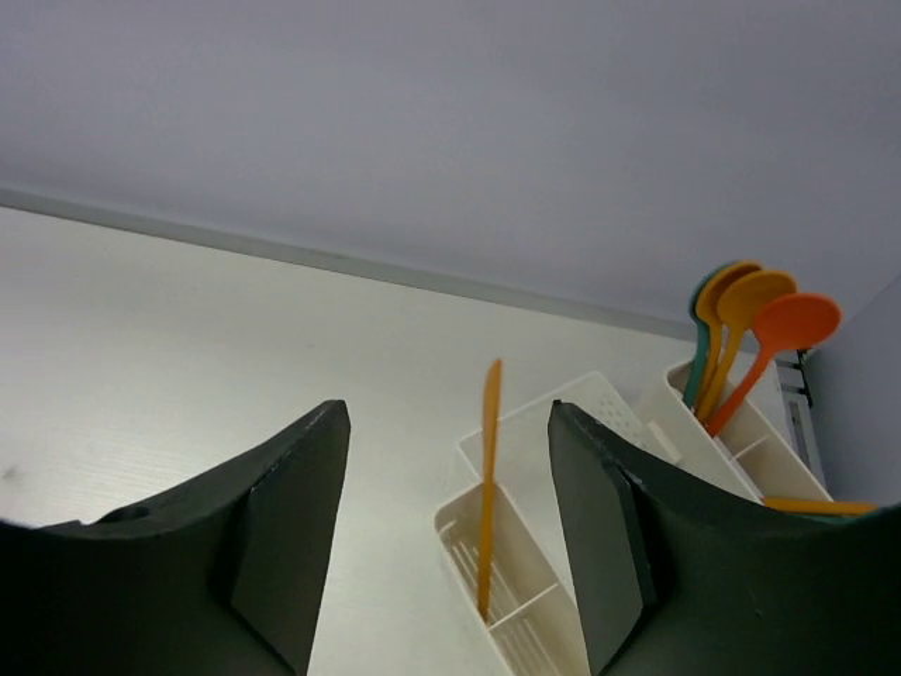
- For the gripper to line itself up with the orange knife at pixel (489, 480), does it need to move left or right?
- Right.
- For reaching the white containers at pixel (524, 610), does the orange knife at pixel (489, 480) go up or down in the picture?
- Down.
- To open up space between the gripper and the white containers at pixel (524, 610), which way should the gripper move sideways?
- Left.
